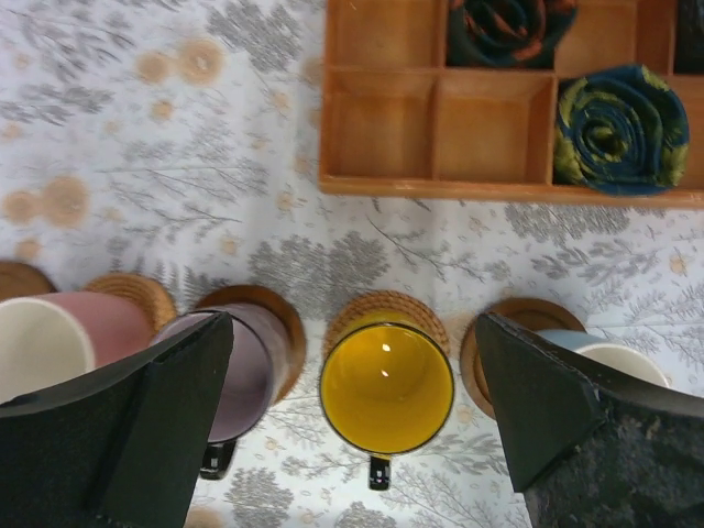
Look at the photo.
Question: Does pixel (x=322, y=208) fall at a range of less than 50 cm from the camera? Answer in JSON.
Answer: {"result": true}

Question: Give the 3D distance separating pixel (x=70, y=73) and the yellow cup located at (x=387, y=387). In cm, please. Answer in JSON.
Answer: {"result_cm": 39.0}

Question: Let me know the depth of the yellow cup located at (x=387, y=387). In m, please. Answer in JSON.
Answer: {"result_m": 0.362}

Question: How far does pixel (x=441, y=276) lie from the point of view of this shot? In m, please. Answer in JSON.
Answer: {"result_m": 0.368}

